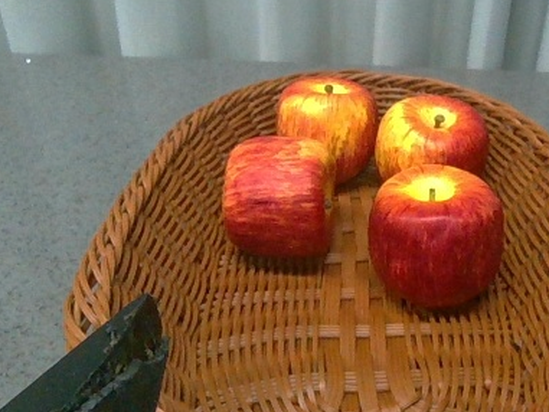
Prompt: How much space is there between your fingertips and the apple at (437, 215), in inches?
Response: 6.5

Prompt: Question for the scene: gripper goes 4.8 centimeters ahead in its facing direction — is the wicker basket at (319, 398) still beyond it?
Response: Yep

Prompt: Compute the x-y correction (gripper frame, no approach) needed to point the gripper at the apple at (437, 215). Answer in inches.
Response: 1.4 right, 3.0 down

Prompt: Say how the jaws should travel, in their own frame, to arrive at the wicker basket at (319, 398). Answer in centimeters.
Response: 1.8 left, 13.8 down, 9.2 forward

